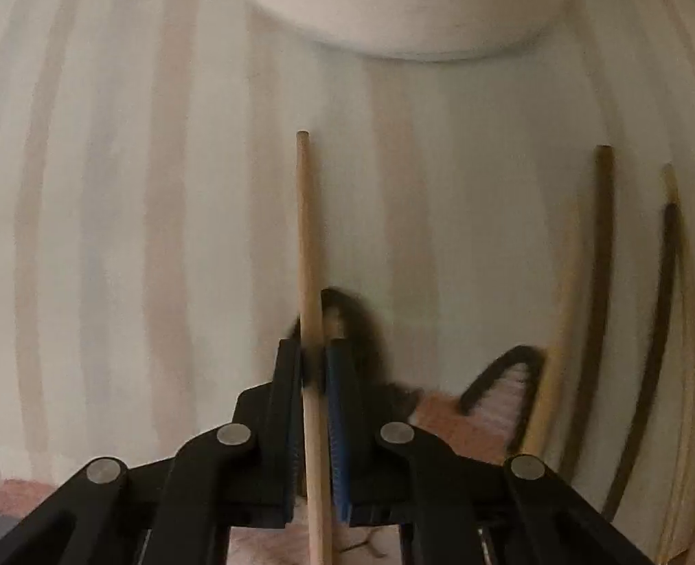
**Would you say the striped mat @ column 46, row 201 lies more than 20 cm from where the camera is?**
No

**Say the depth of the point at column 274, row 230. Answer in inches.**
Roughly 5.1 in

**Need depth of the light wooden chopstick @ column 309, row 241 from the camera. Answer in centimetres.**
Roughly 12.5 cm

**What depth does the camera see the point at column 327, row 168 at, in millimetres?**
Roughly 129 mm

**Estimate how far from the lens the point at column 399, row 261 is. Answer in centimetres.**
Roughly 12.9 cm

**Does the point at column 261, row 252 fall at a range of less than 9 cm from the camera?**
No

